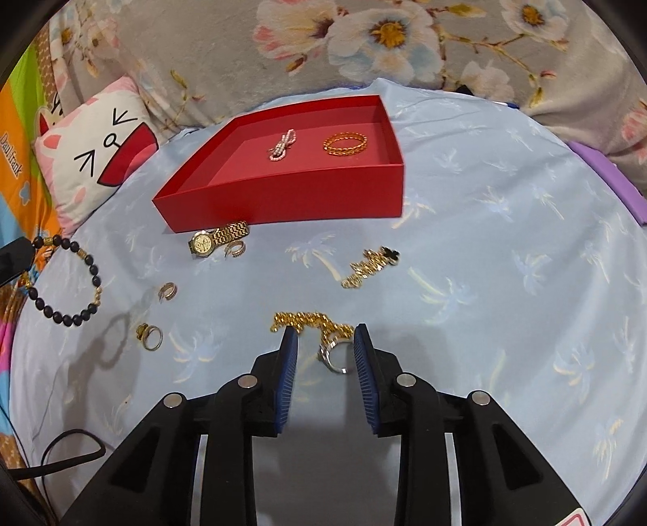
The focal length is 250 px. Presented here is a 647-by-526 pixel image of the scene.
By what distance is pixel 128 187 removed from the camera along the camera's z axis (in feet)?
1.34

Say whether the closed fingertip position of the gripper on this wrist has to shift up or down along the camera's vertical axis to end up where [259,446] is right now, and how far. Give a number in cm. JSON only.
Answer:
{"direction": "down", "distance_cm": 5.6}

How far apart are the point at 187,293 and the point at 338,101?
33.5cm

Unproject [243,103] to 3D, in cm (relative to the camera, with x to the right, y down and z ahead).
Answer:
(-19.3, -39.8, 47.2)

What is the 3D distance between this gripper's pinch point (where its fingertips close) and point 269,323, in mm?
46

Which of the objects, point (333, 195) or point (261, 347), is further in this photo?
point (333, 195)

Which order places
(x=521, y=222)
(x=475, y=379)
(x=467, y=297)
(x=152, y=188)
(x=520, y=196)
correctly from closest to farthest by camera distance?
(x=475, y=379)
(x=467, y=297)
(x=521, y=222)
(x=520, y=196)
(x=152, y=188)

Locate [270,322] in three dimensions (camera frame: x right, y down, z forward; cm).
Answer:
(-3.5, 3.2, 15.6)

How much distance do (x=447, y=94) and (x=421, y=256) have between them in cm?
41.1

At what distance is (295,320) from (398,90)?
1.446 ft

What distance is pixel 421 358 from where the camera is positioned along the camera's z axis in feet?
0.41

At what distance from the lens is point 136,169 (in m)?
0.44

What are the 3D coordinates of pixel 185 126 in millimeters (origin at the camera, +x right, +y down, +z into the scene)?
(-380, -395, 520)

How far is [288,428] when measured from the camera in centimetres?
11.2

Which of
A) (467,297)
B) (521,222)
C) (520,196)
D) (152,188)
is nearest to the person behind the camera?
(467,297)

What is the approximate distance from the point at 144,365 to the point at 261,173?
9.74 inches

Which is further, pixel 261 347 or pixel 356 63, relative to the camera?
pixel 356 63

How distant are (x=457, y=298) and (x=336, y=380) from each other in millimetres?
91

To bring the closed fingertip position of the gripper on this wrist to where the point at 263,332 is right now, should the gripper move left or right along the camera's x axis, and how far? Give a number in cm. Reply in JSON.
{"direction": "left", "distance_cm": 4.0}

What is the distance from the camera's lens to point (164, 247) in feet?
0.76

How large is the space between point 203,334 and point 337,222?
0.14m

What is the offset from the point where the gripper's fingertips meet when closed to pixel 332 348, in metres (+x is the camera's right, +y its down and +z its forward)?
(0.003, 0.007, 0.010)

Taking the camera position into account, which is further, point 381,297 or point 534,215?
point 534,215

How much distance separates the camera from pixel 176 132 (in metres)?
0.54

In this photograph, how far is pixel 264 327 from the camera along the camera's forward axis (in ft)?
0.51

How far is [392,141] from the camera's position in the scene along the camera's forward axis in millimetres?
218

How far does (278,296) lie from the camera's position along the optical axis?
16.8cm
